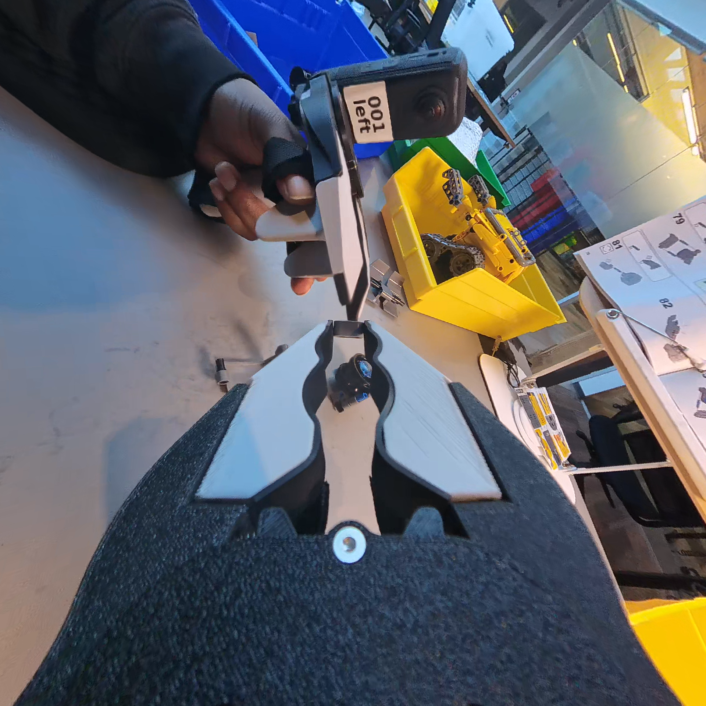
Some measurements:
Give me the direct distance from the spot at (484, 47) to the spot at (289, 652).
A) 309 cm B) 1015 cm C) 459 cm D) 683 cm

C

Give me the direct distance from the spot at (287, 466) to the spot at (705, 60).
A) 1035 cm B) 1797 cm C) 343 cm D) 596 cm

D

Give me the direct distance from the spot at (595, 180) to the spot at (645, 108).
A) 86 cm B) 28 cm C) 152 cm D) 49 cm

A

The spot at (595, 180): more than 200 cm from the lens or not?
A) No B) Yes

B

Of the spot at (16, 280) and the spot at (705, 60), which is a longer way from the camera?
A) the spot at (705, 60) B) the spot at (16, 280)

A

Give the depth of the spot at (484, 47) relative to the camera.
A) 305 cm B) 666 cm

A

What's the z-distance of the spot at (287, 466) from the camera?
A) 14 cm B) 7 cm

B

